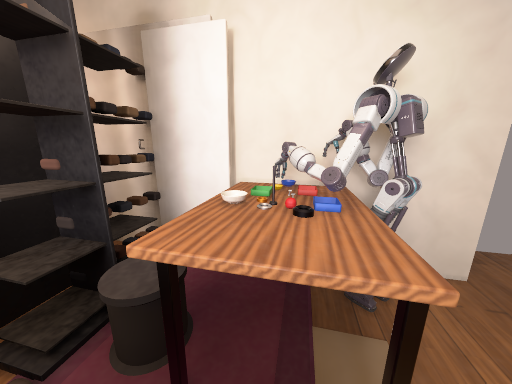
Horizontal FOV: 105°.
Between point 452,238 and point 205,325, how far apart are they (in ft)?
6.784

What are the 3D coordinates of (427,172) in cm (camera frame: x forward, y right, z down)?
(160.0, 139.1, -15.8)

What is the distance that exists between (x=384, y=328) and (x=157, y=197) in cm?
212.7

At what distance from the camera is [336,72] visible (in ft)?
5.220

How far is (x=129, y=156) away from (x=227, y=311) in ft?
4.773

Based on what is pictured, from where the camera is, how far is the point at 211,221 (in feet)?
3.052

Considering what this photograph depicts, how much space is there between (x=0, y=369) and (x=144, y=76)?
7.156 feet

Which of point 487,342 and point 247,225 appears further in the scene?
point 487,342

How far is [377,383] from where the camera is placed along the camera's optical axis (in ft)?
3.135

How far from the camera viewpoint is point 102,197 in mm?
1181

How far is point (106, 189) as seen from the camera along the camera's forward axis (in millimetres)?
2248

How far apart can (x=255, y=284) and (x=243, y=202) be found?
2.556 ft

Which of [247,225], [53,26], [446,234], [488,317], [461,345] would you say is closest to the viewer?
[247,225]

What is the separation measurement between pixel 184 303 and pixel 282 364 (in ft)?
2.027

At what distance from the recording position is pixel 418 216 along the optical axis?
168.5 cm

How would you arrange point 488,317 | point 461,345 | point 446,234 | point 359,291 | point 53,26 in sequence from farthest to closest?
1. point 446,234
2. point 488,317
3. point 461,345
4. point 53,26
5. point 359,291

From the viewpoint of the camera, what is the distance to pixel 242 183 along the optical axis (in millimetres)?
1888

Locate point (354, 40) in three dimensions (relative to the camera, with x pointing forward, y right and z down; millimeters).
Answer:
(1519, 759, -1167)

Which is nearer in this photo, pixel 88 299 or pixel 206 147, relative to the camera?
pixel 88 299

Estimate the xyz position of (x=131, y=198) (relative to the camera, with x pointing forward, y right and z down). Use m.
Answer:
(1.813, -1.144, 0.060)

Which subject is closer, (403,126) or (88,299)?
(403,126)

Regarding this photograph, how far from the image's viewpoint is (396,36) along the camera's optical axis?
145.7 centimetres

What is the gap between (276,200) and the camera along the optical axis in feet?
4.267
